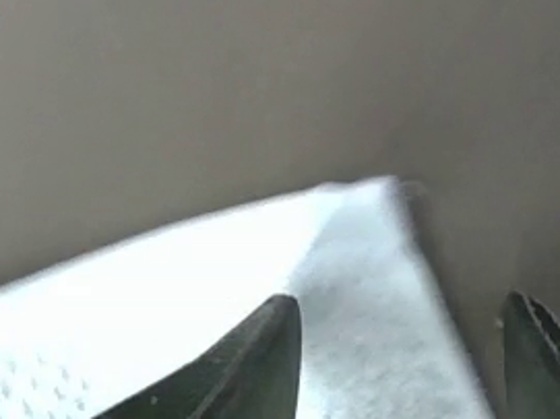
Camera distance of the point at (211, 230)? Answer in m. Digits only. 0.156
For this image, determine the depth of the point at (71, 213). Answer in m. Digits only. 0.165
Determine the distance from the point at (147, 331) to the point at (71, 213). Answer in m. Digits only. 0.027
What's the camera's distance to the point at (91, 23)? Answer in m. Digits only. 0.156
